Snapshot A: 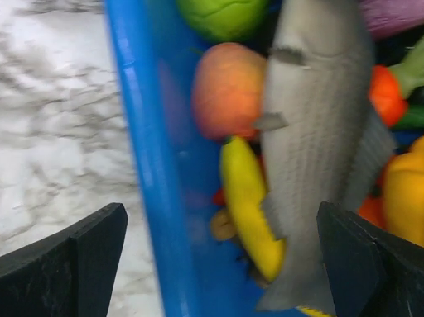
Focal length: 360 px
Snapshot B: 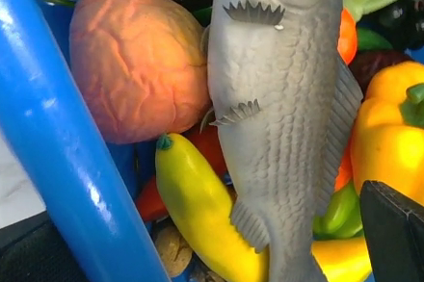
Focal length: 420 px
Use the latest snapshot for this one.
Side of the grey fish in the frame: right.
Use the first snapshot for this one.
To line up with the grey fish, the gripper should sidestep right.
